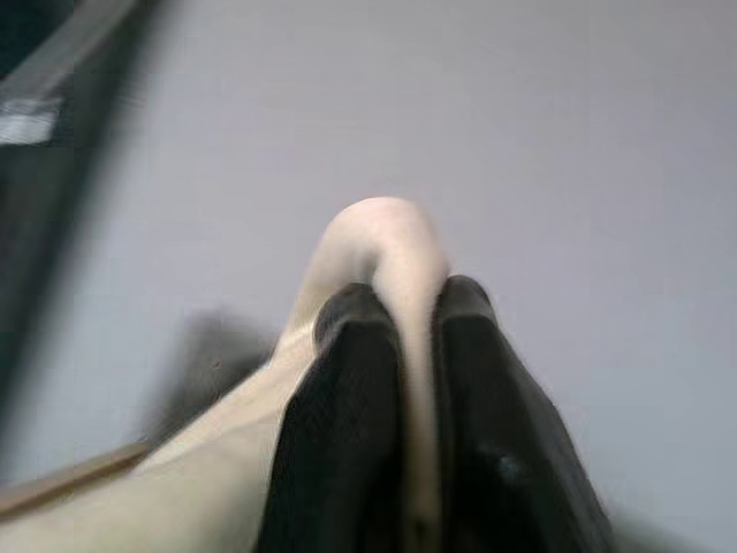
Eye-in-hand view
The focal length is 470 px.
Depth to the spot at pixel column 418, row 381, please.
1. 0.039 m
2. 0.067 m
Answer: 2.
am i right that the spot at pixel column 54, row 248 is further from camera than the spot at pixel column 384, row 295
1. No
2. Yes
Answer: 2.
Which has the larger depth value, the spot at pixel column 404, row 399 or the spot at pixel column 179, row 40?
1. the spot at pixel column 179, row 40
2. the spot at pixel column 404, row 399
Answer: 1.
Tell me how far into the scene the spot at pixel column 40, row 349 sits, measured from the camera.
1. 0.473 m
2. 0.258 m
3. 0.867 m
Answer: 3.
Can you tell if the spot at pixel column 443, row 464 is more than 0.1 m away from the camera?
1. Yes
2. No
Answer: 2.
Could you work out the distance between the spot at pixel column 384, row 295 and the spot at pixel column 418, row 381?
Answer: 0.017 m
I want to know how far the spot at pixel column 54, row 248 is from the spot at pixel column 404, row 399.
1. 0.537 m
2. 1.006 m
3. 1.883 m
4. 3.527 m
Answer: 2.
